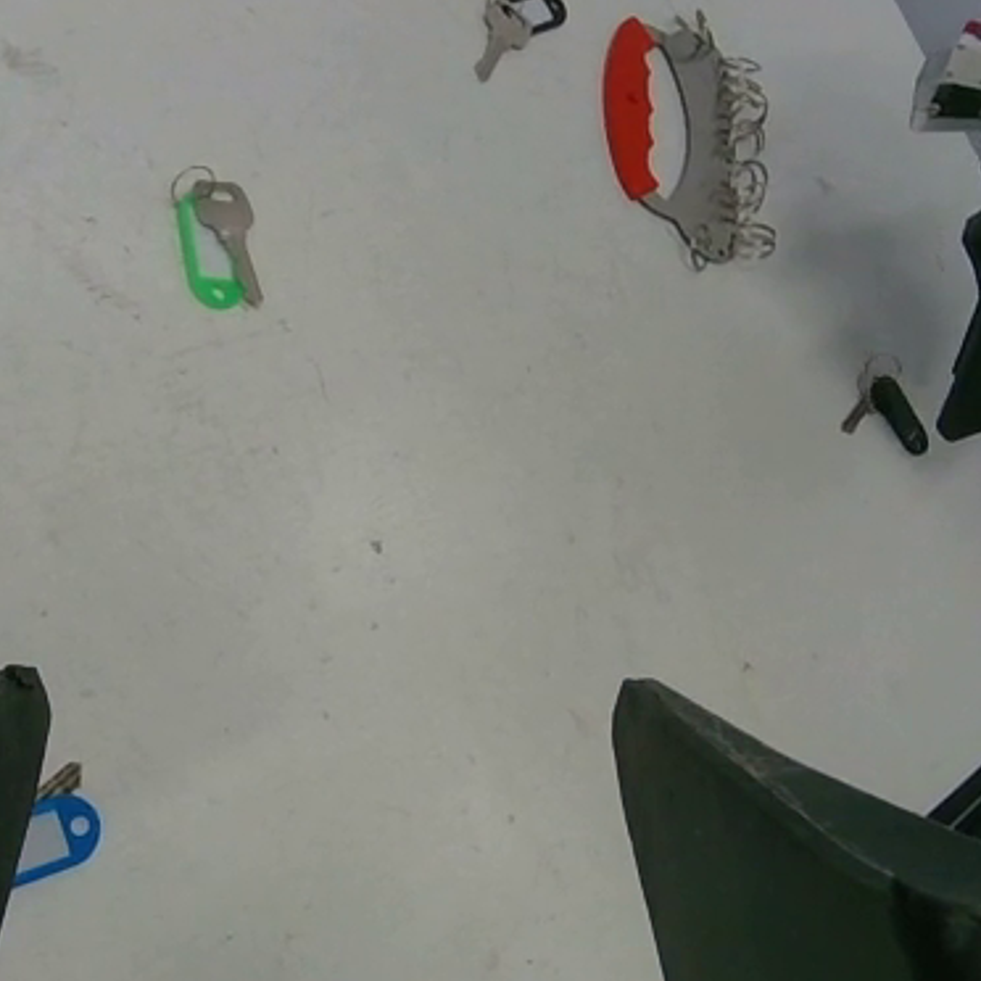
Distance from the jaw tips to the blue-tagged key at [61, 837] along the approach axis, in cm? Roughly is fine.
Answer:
roughly 6 cm
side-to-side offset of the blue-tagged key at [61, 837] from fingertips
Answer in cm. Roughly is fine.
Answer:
left: 9 cm
